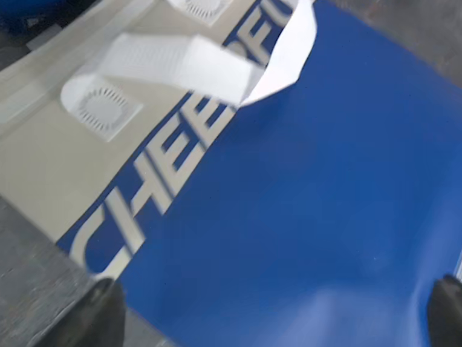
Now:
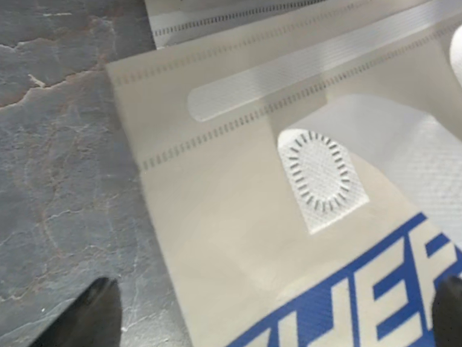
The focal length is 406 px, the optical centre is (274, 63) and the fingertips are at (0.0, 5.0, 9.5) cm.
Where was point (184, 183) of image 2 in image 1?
[6, 157]
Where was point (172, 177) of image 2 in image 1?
out of view
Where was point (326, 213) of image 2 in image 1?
[115, 127]
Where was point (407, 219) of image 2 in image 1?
[176, 102]
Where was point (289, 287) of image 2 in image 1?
[105, 177]
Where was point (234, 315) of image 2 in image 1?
[72, 208]
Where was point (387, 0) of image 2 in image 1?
out of view
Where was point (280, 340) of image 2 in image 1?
[110, 206]
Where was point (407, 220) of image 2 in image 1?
[177, 102]
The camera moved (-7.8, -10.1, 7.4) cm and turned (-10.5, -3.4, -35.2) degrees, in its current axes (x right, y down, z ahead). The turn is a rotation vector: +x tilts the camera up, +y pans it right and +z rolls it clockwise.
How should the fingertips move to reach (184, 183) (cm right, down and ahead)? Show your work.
In image 1: (6, 157)
Lens distortion: small
With the camera's turn undone = (6, 157) rotated by (10.5, 3.4, 35.2) degrees = (52, -75)
Disparity in y = -75 − 183 = -258 px
Pixels from centre = -75 − 63 = -138 px
Depth = (focal length × move down − pixels from centre × move ahead) / disparity = (406 × (-10.1) − (-138) × 7.4) / (-258) = (-4100.6 − (-1021.2)) / (-258) = -3079.4 / (-258) = 11.9 cm
Right of the camera ≈ -2.6 cm
Down from the camera ≈ 3.3 cm
From the fingertips = (right, down, depth) − fingertips = (-2.6, 3.3, 11.9) − (0.0, 5.0, 9.5) = (-2.6, -1.7, 2.4) cm
Would closing now pinch that exact spot? no
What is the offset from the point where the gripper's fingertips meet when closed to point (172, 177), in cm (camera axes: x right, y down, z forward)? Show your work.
In image 1: out of view, so can't triangulate
Depth ≈ 11.7 cm
Right of the camera ≈ -2.9 cm
Down from the camera ≈ 3.1 cm
From the fingertips = (right, down, depth) − fingertips = (-2.9, 3.1, 11.7) − (0.0, 5.0, 9.5) = (-2.9, -1.9, 2.2) cm
Would closing now pinch that exact spot? no
